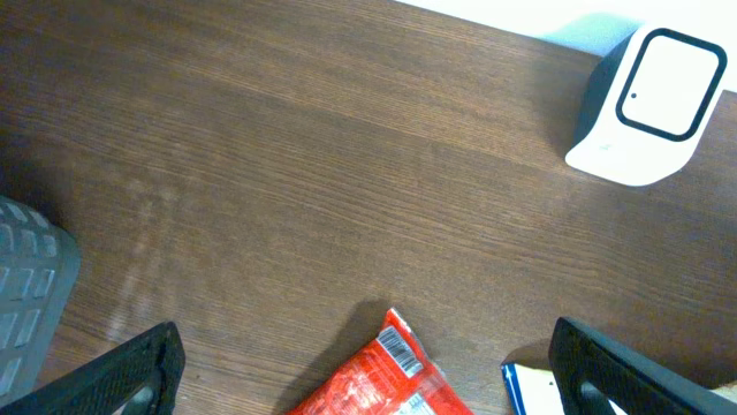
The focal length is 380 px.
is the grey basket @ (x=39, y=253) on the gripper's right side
No

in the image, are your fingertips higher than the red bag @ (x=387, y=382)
Yes.

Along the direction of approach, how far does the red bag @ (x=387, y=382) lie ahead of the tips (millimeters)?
Approx. 136 millimeters.

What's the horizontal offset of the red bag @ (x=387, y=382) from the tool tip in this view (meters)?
Close to 0.014 meters right.

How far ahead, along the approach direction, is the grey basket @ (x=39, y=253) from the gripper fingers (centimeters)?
I'd say 16.9 centimeters.

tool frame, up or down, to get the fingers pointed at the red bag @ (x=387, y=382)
Shift down.

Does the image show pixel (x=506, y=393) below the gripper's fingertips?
Yes.

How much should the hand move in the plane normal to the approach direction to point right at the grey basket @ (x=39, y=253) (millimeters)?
Move 255 millimeters left and 84 millimeters down.

